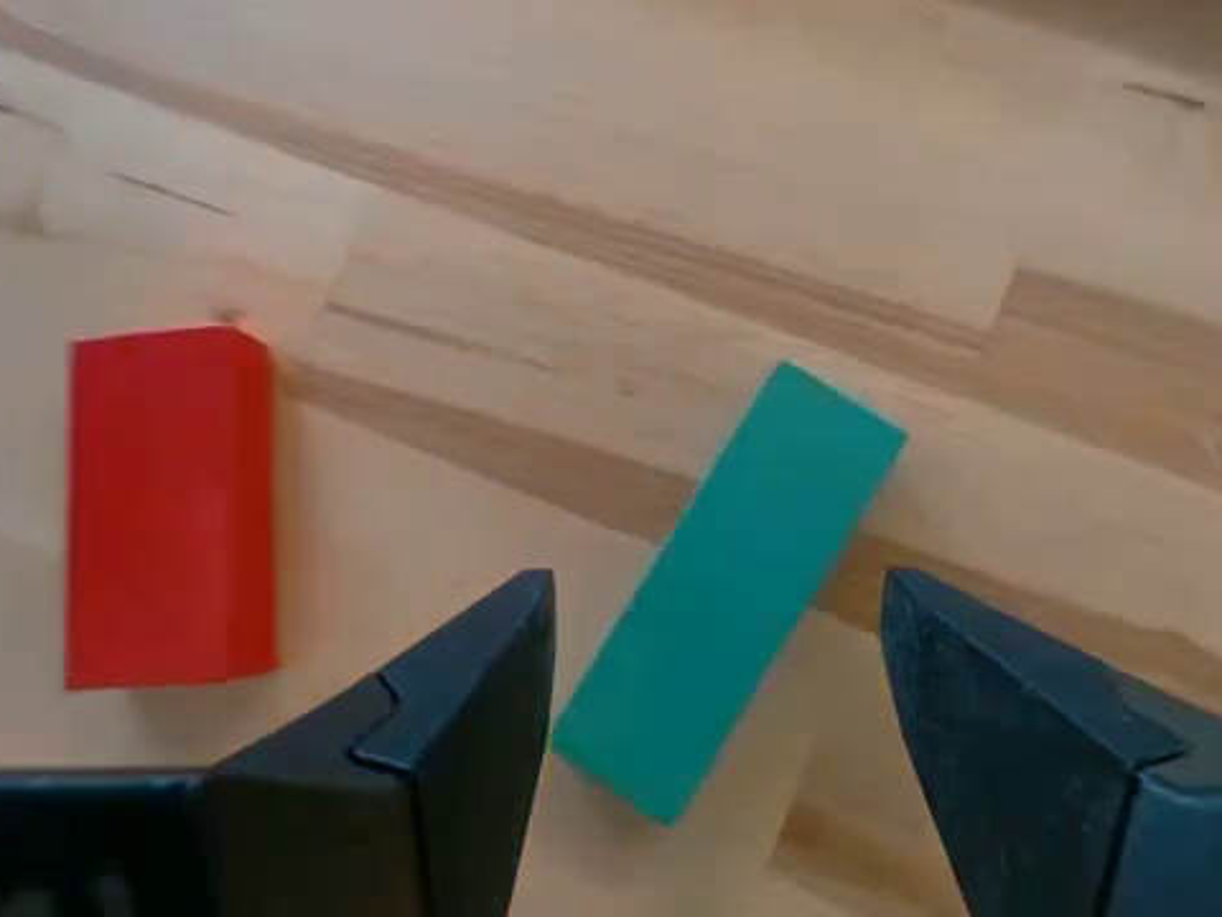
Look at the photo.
Does the right side of the frame lie nearer to the green block at [805, 459] than the left side does? yes
Should I tell a person facing the camera to turn to their right from the green block at [805, 459] to find the red block at [171, 622]? yes
Suppose you tipped the photo onto its side so its top edge faced right. Which of the red block at [171, 622] or the green block at [805, 459] would sit nearer the right edge? the green block
Counting pixel columns from the left edge, does the red block at [171, 622] come before the middle column? yes
